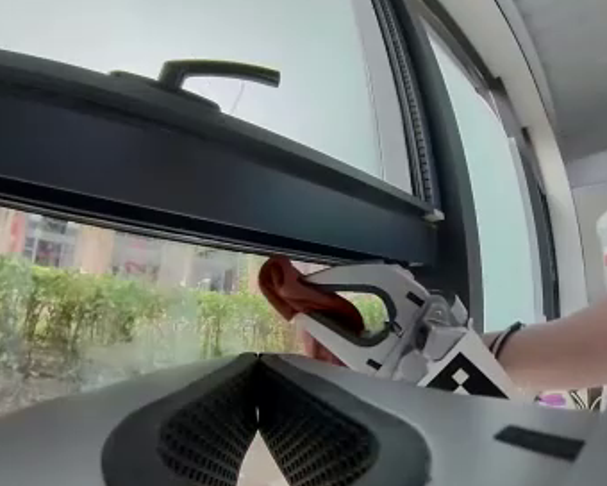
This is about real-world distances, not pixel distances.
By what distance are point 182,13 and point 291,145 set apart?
0.242 m

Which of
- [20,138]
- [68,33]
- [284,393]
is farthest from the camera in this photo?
[68,33]

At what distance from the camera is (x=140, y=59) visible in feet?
0.714

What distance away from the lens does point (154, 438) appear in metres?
0.052

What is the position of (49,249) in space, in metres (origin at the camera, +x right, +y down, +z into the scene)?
(-0.241, 0.011, 0.190)

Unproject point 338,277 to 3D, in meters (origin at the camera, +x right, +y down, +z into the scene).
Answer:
(0.032, 0.031, 0.246)

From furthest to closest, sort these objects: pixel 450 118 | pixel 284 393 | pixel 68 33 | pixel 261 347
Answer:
pixel 450 118, pixel 261 347, pixel 68 33, pixel 284 393

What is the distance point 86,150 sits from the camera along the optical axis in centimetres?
14.2

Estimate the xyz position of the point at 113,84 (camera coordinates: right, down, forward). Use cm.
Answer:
(-13.1, -11.2, 14.2)

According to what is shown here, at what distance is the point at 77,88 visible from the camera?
12.8 centimetres

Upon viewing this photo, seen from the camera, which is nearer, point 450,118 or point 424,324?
point 424,324

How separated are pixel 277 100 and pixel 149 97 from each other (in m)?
0.208

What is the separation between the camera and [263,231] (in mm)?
233

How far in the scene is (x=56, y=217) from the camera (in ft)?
0.590

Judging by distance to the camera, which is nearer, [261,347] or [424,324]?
[424,324]

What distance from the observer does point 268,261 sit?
255mm

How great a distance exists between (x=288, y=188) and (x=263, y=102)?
0.147m

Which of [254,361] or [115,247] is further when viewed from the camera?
[115,247]

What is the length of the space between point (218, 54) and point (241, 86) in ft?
0.171

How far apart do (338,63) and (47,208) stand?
492mm

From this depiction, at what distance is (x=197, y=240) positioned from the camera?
0.261 m

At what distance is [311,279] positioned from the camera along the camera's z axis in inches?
9.94

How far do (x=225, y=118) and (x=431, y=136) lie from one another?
38.8 centimetres
